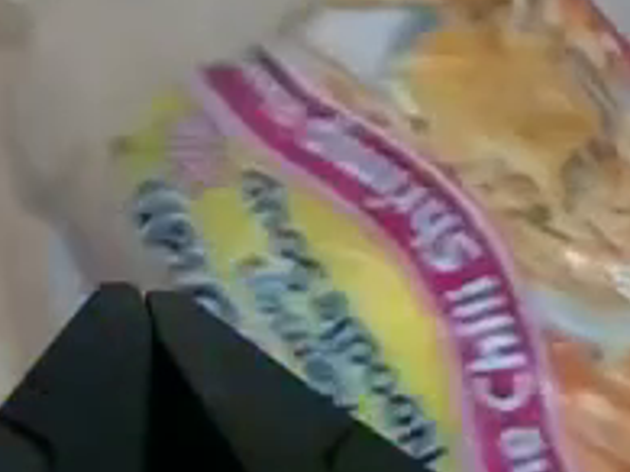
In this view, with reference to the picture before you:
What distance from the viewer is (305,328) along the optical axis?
0.224m

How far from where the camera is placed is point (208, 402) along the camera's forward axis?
78 mm

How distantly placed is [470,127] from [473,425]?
0.059 meters

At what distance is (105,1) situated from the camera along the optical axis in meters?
0.322

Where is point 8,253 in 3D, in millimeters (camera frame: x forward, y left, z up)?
(306, 91, -6)

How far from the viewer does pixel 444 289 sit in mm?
222

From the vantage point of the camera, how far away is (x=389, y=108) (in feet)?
0.744

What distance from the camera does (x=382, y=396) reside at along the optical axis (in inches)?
8.75

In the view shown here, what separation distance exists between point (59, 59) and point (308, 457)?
0.267 m

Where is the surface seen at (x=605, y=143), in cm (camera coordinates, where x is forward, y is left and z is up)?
(22.3, -5.4, 1.9)

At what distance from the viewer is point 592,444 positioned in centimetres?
22.3

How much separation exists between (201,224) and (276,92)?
0.033 meters

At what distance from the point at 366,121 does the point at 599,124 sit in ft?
0.144

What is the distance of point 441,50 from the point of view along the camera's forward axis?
22.7 centimetres

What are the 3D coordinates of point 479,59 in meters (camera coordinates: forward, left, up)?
(0.225, -0.032, 0.036)

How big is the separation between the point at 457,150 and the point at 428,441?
58 millimetres

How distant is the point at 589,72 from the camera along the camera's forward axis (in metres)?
0.224
